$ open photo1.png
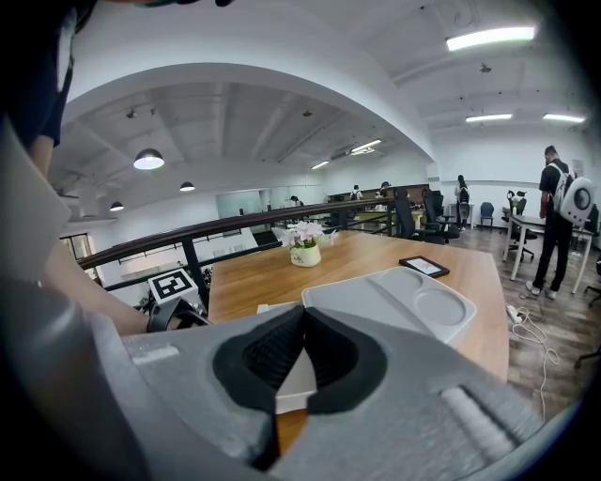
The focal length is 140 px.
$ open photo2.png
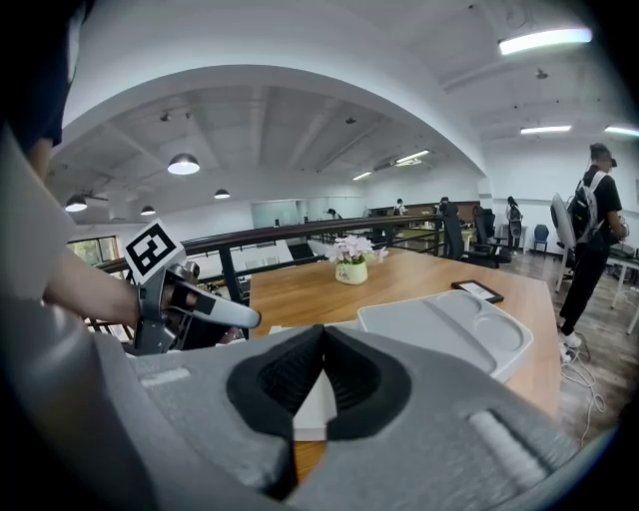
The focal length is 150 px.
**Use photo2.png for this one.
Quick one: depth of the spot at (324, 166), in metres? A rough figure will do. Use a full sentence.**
The spot at (324, 166) appears at a camera distance of 5.2 metres.

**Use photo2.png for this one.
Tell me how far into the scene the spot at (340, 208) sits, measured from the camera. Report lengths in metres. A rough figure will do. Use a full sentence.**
The estimated depth of the spot at (340, 208) from the camera is 5.9 metres.

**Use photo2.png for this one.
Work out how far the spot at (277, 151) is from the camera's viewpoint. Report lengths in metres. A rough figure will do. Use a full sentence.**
The distance between the lens and the spot at (277, 151) is 4.2 metres.

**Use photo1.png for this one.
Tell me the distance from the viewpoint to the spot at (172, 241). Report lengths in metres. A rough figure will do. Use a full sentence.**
The distance between the camera and the spot at (172, 241) comes out to 0.6 metres.

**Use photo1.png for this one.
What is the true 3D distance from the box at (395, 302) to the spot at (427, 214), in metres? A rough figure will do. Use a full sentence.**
In the real scene, the box at (395, 302) and the spot at (427, 214) are separated by 2.5 metres, point to point.

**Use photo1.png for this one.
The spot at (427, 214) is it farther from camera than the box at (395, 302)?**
Yes.

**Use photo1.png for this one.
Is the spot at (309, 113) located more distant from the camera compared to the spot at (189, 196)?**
No.

